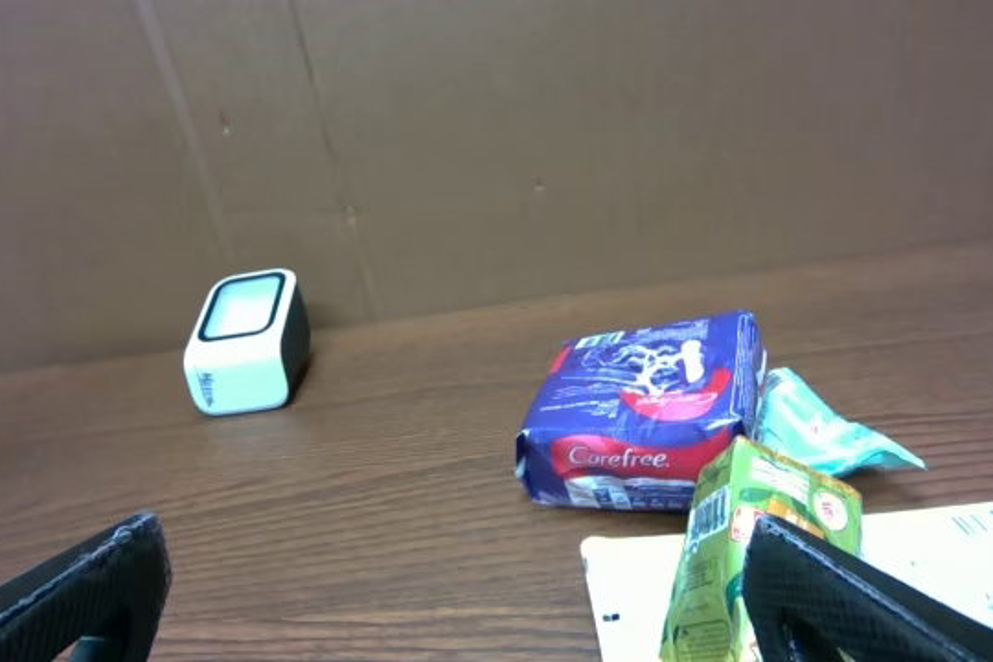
Confirm or deny: the scanner at <247, 341> is wider than 50 mm.

yes

which one closer to camera, the white tube at <973, 550> or the scanner at <247, 341>?

the white tube

How far away from the viewer does the teal packet at <828, 438> sit? I need it in mm. A rough figure will do.

324 mm

Tell me the distance from the viewpoint to the purple Carefree pack at <642, 433>. I need it in mm. A rough figure will do.

303 mm

